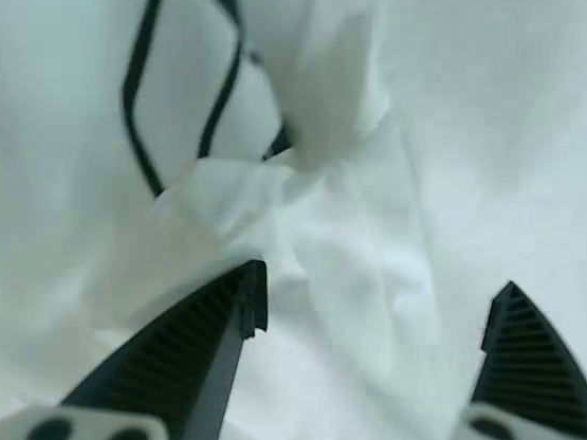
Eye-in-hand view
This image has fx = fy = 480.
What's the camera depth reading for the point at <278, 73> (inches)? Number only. 4.8
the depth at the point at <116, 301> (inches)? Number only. 5.7
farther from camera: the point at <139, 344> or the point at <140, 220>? point at <140, 220>
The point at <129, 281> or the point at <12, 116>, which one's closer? point at <12, 116>
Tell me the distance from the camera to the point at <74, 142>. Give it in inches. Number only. 5.1
